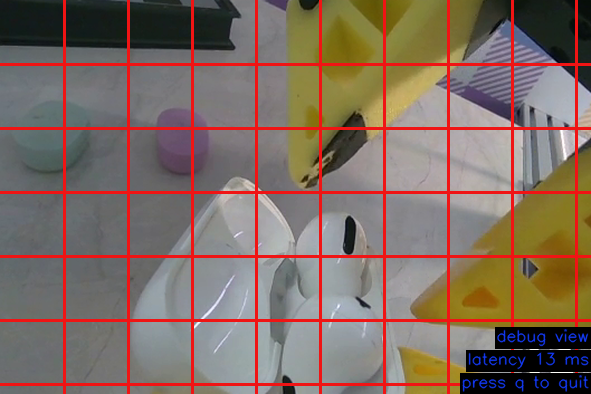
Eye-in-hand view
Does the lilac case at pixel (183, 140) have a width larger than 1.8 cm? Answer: Yes
